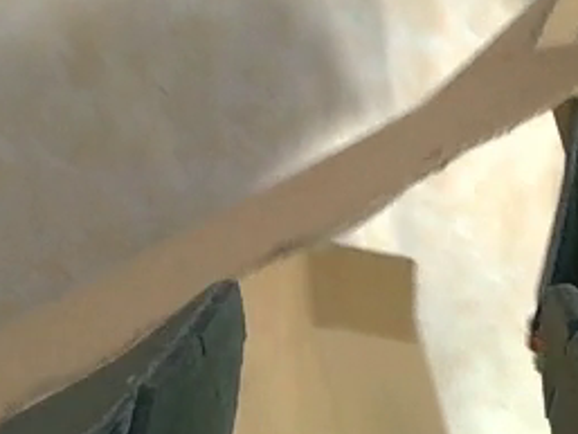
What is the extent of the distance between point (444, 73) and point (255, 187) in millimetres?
181

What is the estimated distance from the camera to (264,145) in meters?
0.47

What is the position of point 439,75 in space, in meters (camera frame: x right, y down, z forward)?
(0.100, -0.093, 0.570)

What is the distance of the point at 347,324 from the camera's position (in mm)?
510

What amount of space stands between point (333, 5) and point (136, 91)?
14.3 cm

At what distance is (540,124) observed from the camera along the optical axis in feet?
2.17

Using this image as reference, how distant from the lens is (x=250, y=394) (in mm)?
463

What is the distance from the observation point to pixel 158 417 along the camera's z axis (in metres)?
0.10

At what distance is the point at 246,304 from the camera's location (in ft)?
1.51

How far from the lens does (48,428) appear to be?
0.09 m

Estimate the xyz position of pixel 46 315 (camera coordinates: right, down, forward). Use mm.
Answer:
(-98, 40, 373)

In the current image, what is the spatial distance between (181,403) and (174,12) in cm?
33.8

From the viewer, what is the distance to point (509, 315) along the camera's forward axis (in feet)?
2.11

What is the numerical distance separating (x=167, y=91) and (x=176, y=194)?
49 mm

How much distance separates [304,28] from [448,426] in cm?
28.9

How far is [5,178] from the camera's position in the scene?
373mm

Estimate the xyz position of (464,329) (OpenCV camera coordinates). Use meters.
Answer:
(0.122, 0.078, 0.603)
